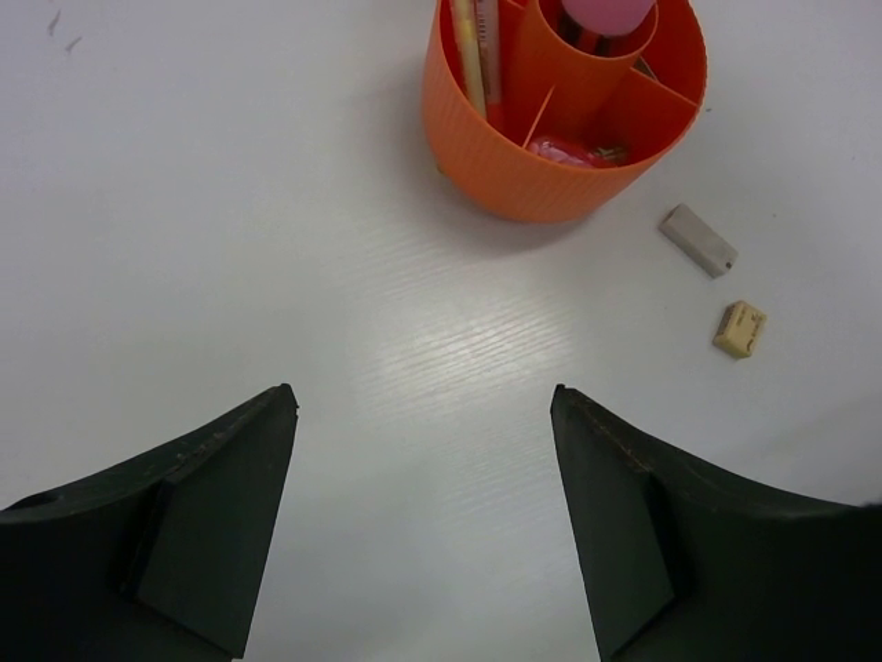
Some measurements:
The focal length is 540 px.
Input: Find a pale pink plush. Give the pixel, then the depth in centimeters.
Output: Not found.
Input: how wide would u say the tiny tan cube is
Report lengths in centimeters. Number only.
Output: 2.6
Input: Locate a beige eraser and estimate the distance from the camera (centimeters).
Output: (698, 239), 36.6 centimetres
